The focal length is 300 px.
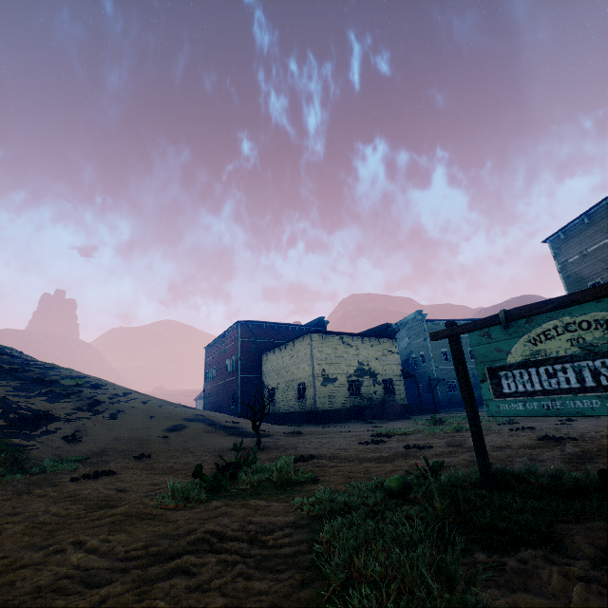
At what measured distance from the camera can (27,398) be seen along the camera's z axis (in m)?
14.1

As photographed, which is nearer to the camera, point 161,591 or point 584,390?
point 161,591

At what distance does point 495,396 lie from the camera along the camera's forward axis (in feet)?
12.9

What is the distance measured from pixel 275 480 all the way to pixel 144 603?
11.0 feet

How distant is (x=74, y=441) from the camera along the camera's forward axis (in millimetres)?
11617

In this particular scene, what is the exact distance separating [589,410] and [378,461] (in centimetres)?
431

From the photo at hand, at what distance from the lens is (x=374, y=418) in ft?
76.6

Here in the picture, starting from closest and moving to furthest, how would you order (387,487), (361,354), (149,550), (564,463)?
(149,550) < (387,487) < (564,463) < (361,354)

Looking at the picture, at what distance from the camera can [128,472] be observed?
23.8 ft

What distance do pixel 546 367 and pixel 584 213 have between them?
2114 centimetres

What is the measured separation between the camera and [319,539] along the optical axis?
8.84ft

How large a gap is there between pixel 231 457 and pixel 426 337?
3656cm

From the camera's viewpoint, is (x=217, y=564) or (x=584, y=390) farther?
(x=584, y=390)

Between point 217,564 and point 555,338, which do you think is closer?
point 217,564

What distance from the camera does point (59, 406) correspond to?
14531 mm

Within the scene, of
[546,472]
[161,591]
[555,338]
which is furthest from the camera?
[546,472]

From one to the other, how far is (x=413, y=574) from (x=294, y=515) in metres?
1.79

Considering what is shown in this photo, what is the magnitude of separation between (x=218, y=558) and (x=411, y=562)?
161 centimetres

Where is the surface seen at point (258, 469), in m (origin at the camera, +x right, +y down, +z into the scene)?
(-0.90, 3.32, 6.08)

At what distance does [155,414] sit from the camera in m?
16.0

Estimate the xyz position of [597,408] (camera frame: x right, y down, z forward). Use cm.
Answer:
(298, 106, 310)

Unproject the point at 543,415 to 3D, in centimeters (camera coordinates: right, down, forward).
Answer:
(274, 127, 347)

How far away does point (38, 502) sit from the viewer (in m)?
5.05
